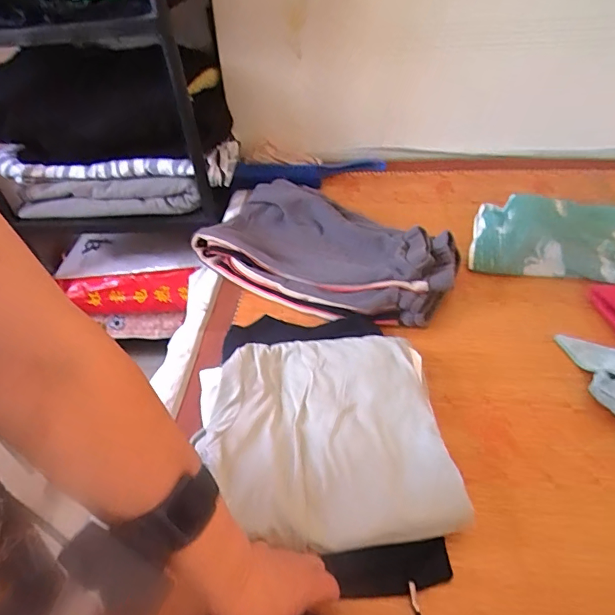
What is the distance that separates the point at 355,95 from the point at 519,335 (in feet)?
2.081

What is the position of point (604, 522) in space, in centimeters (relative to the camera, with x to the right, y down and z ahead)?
(30.8, 22.3, 47.1)

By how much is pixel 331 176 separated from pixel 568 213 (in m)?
0.460

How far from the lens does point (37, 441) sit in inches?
10.88

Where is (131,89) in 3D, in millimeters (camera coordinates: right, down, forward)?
(-334, -413, 862)

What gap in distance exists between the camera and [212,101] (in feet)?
3.368

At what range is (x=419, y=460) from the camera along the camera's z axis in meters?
0.469

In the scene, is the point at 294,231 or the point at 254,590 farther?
the point at 294,231

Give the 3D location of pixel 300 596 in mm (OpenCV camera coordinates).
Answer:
(-5, 226, 355)

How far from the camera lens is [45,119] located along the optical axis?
960 mm

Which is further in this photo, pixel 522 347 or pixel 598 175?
pixel 598 175

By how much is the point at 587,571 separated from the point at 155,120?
944 millimetres

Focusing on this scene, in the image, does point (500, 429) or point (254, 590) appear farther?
point (500, 429)

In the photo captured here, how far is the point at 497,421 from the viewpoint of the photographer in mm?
563

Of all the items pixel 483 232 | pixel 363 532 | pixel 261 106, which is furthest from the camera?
pixel 261 106

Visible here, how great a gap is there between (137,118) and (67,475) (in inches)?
31.19

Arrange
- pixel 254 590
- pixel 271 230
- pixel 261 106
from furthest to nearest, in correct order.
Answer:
1. pixel 261 106
2. pixel 271 230
3. pixel 254 590

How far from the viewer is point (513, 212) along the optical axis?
779mm

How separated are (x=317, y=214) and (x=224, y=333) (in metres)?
0.283

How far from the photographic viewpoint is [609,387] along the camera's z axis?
542 millimetres

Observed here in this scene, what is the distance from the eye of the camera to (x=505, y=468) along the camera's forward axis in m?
0.520

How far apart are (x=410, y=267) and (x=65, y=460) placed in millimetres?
499

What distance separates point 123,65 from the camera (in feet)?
2.763
